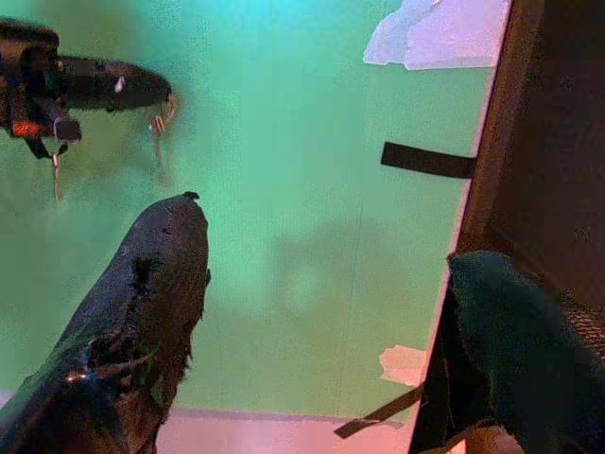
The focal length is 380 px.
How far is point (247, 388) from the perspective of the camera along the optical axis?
1.229 ft

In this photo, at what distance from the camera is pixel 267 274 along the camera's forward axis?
32.8 centimetres

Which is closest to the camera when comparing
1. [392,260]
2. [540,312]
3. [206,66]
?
[540,312]

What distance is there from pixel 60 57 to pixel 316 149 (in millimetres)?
170

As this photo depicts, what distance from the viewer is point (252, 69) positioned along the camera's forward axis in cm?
26.9

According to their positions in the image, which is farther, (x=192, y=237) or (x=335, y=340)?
(x=335, y=340)

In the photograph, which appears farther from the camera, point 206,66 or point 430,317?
point 430,317

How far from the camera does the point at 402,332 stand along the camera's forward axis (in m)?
0.343

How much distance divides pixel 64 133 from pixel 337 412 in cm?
34.2

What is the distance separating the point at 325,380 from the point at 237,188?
206 mm

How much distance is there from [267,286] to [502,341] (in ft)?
0.871

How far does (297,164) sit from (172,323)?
0.771 feet

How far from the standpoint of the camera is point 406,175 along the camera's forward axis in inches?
11.48

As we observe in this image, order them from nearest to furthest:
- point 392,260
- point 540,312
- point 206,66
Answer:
point 540,312
point 206,66
point 392,260

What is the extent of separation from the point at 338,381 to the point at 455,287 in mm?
302

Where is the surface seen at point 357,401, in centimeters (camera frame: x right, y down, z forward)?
(5.6, 17.7, 37.5)

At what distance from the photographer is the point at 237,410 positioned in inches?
15.23

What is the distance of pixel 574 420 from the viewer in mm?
62

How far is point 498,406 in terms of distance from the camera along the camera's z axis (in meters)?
0.080

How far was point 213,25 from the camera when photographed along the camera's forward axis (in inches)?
10.25

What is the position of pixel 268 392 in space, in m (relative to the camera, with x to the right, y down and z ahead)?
(-0.032, 0.169, 0.376)

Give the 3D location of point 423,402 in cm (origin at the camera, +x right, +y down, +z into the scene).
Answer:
(13.7, 20.1, 42.3)

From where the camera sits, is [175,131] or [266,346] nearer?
[175,131]
